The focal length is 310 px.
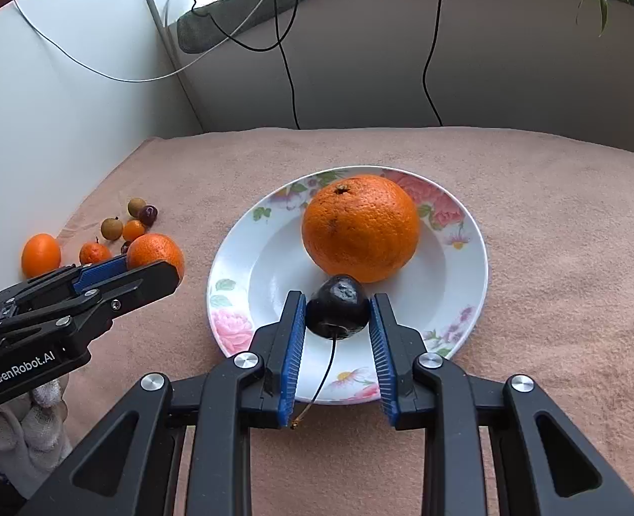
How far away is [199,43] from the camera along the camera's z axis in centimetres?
43.6

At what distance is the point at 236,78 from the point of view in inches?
18.72

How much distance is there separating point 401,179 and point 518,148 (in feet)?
0.489

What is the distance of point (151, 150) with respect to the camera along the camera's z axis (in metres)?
0.461

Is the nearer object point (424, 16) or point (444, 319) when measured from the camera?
point (444, 319)

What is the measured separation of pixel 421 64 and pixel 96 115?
530mm

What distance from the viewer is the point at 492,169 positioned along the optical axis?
0.240 m

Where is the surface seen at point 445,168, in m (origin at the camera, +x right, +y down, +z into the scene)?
(0.117, -0.080, 0.256)

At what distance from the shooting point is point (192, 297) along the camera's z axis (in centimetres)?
24.0

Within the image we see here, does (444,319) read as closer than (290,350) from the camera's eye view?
No

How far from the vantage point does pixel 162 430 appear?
6.0 centimetres

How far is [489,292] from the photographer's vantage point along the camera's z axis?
17.7 centimetres

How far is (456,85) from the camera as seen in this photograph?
1.166 feet

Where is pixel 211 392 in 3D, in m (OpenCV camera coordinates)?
(-0.026, 0.034, 0.070)

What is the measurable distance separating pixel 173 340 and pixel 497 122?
0.488 m

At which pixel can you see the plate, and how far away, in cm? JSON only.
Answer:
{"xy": [242, 278], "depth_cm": 21.2}

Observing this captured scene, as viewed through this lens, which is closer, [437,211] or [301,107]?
[437,211]

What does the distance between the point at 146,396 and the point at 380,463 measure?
0.125 m

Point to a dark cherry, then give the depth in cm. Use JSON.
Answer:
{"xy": [338, 312], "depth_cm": 11.2}
